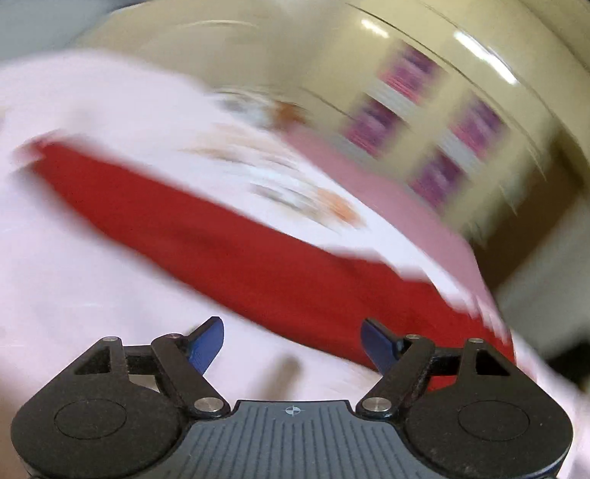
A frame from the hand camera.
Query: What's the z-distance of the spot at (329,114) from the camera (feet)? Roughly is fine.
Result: About 8 feet.
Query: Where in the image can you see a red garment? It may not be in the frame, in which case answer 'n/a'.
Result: (232,237)
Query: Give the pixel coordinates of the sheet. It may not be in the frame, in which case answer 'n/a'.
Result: (63,257)
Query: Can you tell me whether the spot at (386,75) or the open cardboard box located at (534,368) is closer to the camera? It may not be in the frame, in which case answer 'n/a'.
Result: n/a
